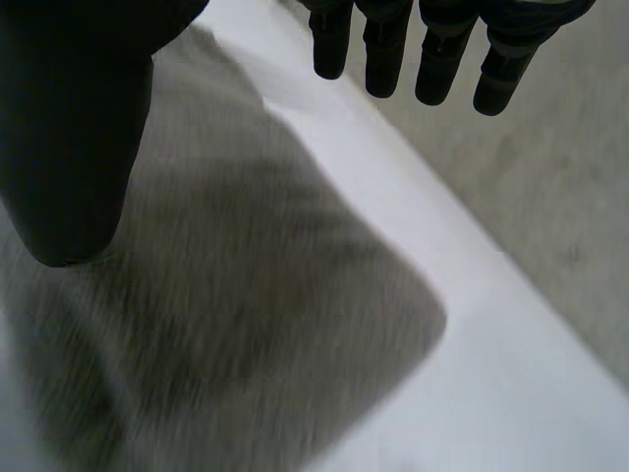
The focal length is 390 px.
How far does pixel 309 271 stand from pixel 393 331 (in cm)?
6.8

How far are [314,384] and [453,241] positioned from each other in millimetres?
336

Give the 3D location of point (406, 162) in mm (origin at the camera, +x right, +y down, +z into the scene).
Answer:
(145, -107, 589)

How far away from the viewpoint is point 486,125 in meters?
0.63

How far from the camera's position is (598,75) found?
0.54 meters

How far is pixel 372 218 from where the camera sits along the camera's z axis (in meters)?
0.35

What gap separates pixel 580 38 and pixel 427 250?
0.43 meters

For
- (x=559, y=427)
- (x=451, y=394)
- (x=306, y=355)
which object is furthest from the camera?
(x=559, y=427)

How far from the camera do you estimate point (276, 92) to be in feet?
1.35

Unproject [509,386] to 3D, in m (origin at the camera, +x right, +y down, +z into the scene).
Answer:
(0.155, 0.121, 0.300)

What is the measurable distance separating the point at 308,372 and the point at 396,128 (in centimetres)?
61.5

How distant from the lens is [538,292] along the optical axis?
1.941 ft

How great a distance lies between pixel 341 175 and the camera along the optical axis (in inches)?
14.57

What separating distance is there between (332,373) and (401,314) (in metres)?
0.09

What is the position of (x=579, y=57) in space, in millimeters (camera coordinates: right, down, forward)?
(383, -251, 548)

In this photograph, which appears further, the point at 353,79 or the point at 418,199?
the point at 353,79

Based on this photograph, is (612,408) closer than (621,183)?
Yes

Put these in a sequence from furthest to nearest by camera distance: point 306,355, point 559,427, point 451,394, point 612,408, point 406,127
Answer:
point 406,127 → point 612,408 → point 559,427 → point 451,394 → point 306,355

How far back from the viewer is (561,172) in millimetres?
568

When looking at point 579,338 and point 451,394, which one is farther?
point 579,338

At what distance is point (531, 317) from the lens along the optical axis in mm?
469

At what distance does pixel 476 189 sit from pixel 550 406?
39.1 cm

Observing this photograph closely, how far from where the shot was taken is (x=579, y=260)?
56.0 cm
